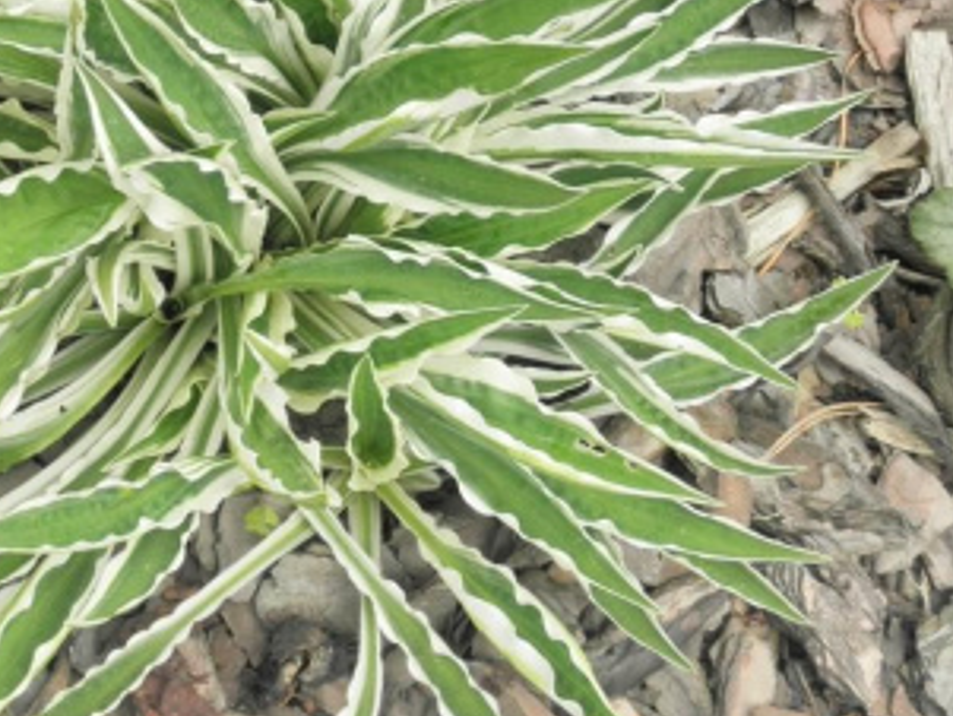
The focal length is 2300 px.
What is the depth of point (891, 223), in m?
0.866
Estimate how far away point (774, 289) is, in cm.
83.7
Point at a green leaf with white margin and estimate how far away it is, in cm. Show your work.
Pixel: (397, 280)
Edges: (194, 289), (587, 312)
Size in the image = sqrt((587 - 194)^2 + (312 - 289)^2) = 394 px
Physical size: about 11.5 cm
Depth = focal length * physical size / size in the image = 2300 * 11.5 / 394 = 67.1 cm
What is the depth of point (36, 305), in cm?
70.6
